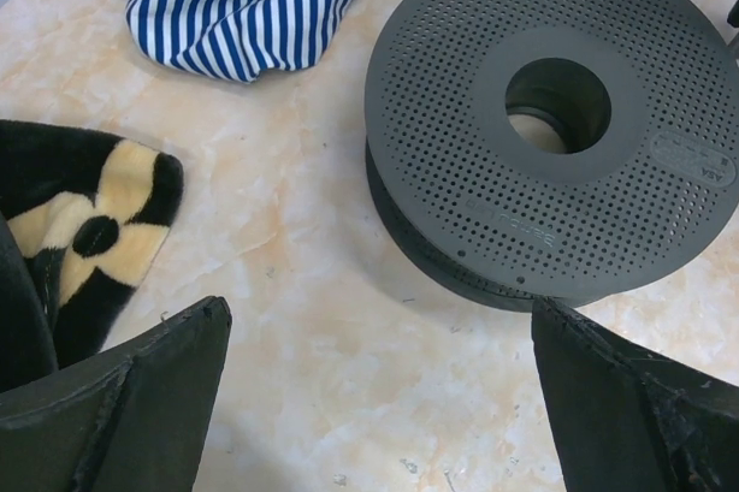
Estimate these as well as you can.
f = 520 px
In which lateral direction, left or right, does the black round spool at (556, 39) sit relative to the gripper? Right
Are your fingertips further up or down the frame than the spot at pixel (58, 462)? Up
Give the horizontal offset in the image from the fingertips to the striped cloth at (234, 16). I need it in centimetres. Left 8.9 cm
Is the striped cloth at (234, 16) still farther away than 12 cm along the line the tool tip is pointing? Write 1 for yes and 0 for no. 1
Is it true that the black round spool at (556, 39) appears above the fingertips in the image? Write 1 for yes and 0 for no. 1
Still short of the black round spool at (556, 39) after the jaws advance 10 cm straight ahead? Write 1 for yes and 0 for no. 1
